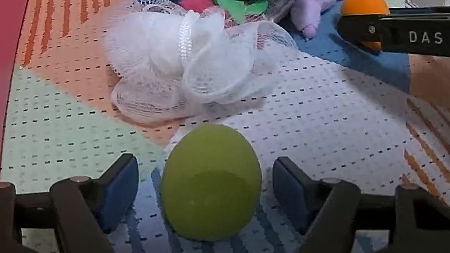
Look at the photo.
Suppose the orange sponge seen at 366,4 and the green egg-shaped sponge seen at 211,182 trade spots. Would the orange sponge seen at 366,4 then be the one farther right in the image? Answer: No.
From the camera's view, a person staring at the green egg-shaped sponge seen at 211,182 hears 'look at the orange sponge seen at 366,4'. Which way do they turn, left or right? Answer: Right.
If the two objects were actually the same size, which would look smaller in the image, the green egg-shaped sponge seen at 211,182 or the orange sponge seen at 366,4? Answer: The orange sponge.
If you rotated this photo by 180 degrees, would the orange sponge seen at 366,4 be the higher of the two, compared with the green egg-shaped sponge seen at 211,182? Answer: No.
